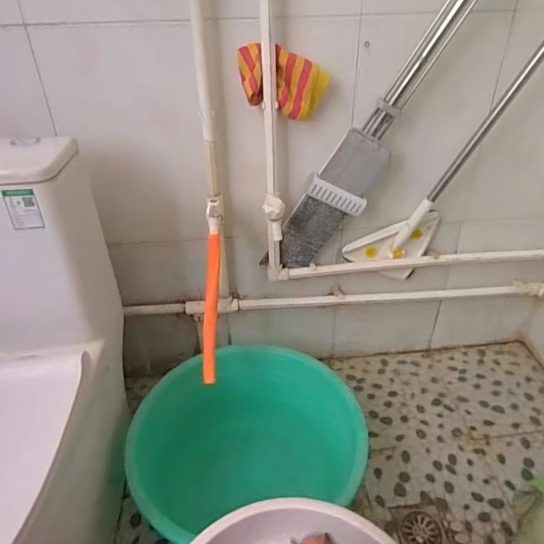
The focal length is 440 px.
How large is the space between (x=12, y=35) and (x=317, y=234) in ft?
2.283

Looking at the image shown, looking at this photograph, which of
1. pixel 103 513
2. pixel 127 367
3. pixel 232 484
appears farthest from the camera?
pixel 127 367

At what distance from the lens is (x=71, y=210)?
29.22 inches

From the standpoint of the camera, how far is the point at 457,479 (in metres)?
0.983

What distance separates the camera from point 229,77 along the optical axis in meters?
0.838

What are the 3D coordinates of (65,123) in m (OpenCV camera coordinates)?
(-0.399, -0.287, 0.846)

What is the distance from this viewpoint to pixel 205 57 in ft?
2.577

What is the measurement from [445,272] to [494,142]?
1.111 feet

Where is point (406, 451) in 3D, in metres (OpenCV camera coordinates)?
(0.320, 0.428, 1.042)

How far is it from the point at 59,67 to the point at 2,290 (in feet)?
1.364

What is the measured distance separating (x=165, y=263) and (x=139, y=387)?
0.408 metres

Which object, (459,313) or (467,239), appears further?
(459,313)

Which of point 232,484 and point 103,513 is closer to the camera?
point 103,513

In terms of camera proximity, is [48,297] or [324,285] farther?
[324,285]

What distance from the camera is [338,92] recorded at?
34.61 inches

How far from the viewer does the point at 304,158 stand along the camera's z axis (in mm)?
948

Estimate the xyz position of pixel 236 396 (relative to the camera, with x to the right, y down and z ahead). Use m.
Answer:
(-0.081, 0.283, 0.996)

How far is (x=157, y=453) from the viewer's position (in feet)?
3.015

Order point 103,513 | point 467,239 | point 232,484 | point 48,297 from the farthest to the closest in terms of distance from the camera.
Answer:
point 467,239, point 232,484, point 103,513, point 48,297

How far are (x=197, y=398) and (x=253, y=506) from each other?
398 millimetres

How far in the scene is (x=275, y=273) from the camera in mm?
1028

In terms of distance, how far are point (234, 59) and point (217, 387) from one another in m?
0.685

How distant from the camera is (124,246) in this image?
3.124ft
